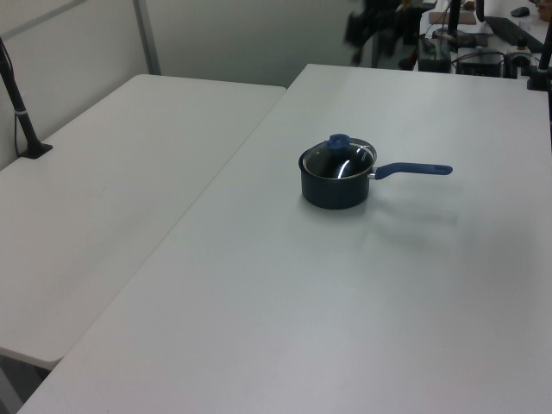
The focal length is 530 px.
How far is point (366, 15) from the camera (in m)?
1.036
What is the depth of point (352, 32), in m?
1.040
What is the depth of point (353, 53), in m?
1.081
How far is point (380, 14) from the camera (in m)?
1.048
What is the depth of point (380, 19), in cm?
104.4
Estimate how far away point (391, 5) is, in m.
1.017
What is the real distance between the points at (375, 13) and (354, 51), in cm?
8.2
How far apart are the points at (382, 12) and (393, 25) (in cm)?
4.3
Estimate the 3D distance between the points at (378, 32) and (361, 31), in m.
0.035
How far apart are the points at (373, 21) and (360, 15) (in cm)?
2.9
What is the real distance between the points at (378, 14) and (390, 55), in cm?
11.1
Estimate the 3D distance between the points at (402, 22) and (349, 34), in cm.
12.7
